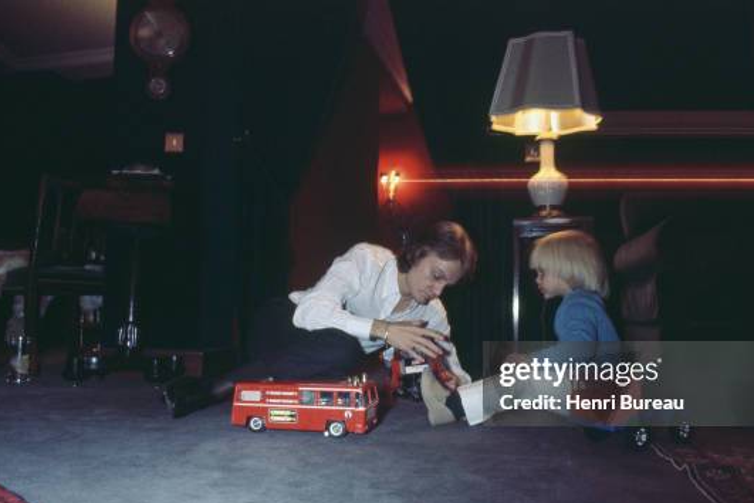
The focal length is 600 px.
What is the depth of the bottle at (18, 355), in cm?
256.4
